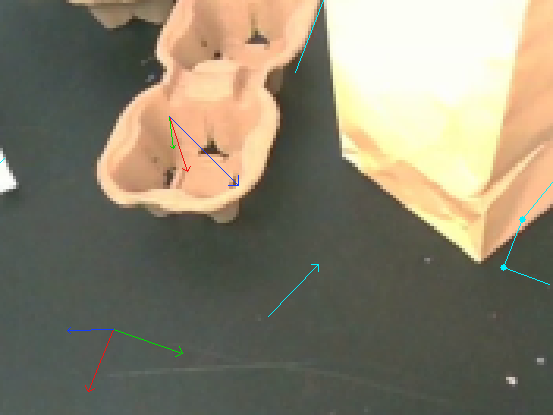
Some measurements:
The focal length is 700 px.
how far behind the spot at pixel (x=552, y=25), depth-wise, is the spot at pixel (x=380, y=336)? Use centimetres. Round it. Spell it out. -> Nine centimetres
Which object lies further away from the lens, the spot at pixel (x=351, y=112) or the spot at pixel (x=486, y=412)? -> The spot at pixel (x=351, y=112)
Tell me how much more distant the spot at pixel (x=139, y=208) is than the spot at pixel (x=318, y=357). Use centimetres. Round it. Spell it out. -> Eight centimetres
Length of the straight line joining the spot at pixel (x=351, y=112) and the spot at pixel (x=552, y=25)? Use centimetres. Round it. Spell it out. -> Fourteen centimetres
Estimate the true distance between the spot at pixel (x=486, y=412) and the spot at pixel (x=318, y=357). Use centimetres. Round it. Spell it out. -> Nine centimetres
